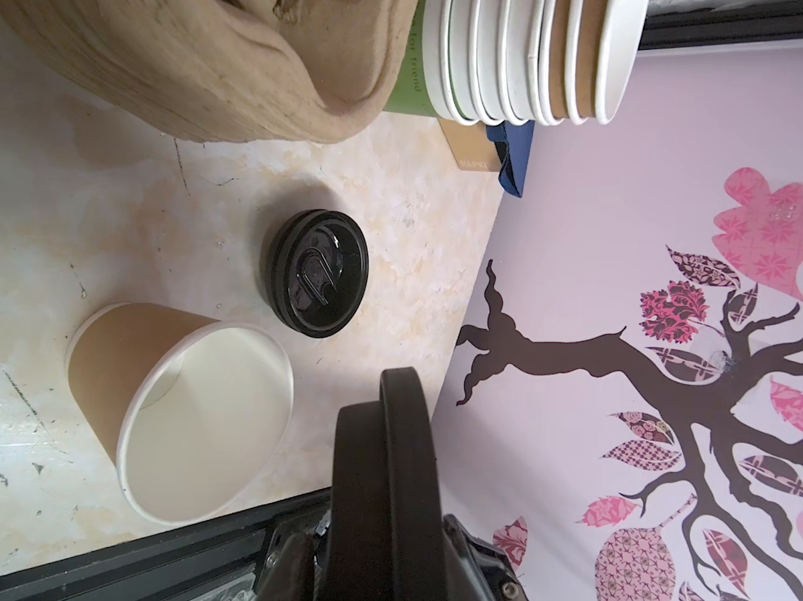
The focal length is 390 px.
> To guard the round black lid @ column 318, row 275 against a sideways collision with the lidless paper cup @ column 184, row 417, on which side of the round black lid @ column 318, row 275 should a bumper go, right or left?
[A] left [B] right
[A]
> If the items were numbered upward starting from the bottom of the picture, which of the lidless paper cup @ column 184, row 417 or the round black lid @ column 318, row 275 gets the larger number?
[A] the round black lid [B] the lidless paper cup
[A]
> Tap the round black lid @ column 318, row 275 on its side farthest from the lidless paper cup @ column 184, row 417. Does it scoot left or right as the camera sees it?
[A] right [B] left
[B]
